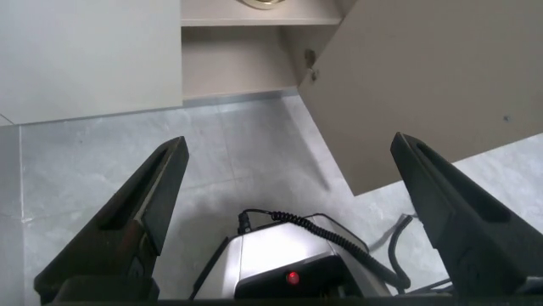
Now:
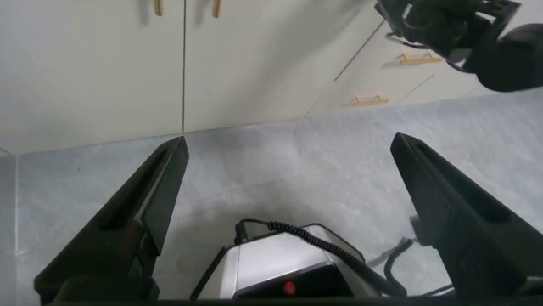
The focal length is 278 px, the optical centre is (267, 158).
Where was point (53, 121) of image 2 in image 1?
[53, 89]
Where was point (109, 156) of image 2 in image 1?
[111, 130]
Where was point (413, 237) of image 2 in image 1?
[413, 213]
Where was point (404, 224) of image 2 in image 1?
[403, 201]
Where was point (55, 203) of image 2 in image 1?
[59, 174]
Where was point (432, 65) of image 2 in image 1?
hidden
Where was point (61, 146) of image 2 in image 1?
[63, 116]
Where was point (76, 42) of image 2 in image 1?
out of view
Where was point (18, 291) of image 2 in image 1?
[26, 257]
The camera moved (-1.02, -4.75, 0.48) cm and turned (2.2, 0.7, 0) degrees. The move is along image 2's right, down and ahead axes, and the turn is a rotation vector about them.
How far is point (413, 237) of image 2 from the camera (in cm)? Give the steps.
Match in image 1: (413, 213)
Lens distortion: small
With the camera's turn undone = (413, 213) rotated by (-2.2, -0.7, 0) degrees = (410, 224)
Parallax in y = 224 - 237 = -13 px
Pixels from centre = 224 - 158 = 66 px
Depth = (focal length * move down - pixels from centre * move ahead) / parallax = (278 * (-4.75) - 66 * 0.48) / (-13) = (-1320.5 - 31.68) / (-13) = -1352.18 / (-13) = 104.0 cm
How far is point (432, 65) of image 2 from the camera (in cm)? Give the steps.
Match in image 1: hidden, so can't triangulate
Depth ~ 83.0 cm
